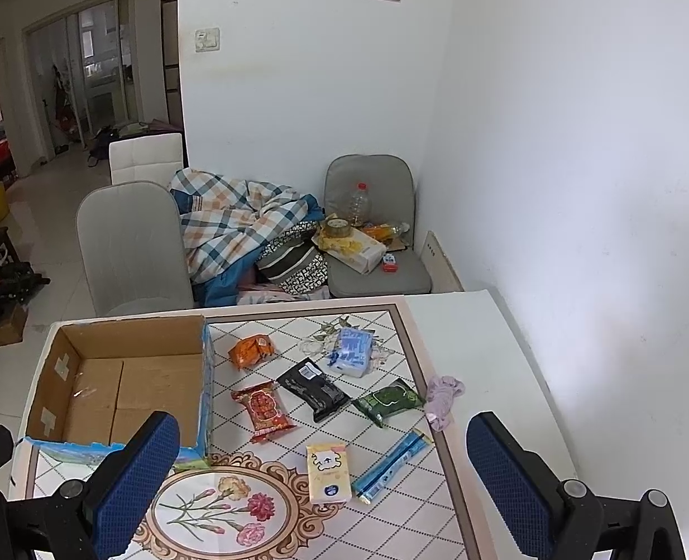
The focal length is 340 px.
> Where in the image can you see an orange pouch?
(x=252, y=350)
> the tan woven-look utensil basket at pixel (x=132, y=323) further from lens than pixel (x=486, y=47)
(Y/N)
not found
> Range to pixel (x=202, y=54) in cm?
98
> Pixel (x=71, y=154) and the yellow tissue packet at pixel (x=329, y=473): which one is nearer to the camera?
yellow tissue packet at pixel (x=329, y=473)
